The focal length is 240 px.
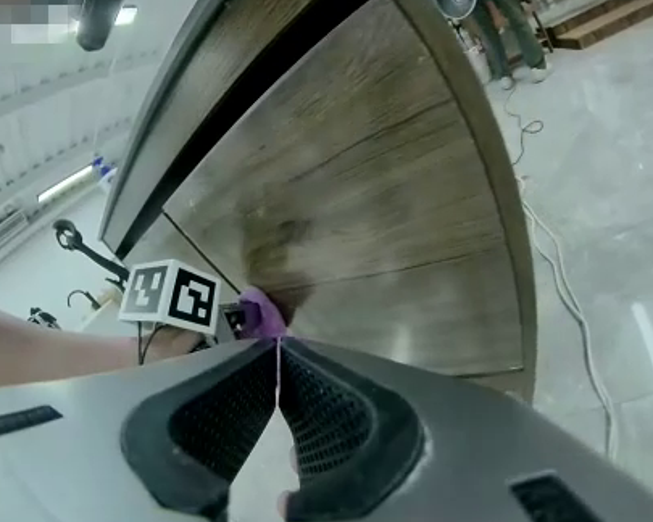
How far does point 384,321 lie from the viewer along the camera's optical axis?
1.019 feet

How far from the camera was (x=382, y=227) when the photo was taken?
0.215 m

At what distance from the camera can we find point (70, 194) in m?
2.913

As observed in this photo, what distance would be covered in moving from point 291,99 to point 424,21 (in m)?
0.104

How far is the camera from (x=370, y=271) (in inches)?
10.13

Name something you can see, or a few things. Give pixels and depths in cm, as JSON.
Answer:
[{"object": "cloth", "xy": [262, 316], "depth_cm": 34.6}]

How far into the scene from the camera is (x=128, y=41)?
152.7 cm

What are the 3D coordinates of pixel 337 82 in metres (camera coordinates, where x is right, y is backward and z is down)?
(0.012, -0.139, -0.118)

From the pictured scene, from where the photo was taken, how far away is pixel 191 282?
0.717 ft

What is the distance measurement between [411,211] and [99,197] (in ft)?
18.673

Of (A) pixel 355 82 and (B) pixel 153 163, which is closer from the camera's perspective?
(A) pixel 355 82

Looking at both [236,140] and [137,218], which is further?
[137,218]

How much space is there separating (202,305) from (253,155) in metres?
0.156

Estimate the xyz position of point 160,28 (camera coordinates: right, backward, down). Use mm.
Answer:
(-1970, -1730, -2885)

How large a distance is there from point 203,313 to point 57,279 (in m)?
5.178

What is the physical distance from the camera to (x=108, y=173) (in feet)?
1.474

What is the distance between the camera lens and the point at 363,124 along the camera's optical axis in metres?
0.156

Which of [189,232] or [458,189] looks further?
[189,232]
